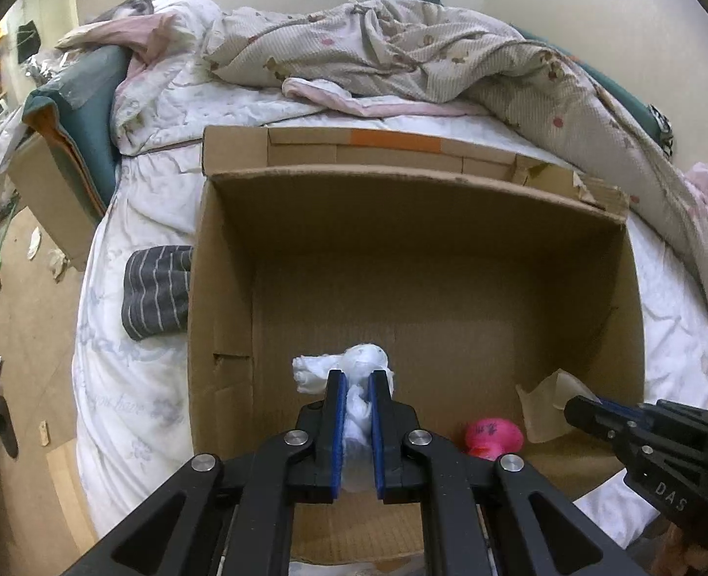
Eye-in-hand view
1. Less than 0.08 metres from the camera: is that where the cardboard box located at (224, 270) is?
Nope
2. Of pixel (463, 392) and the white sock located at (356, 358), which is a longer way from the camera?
That would be pixel (463, 392).
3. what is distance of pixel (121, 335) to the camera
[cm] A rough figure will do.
About 22 centimetres from the camera.
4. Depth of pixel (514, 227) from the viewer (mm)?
182 millimetres, roughly.
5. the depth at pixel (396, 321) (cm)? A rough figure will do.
Close to 22 centimetres.
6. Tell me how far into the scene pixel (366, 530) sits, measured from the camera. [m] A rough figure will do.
Roughly 0.12 metres from the viewpoint.
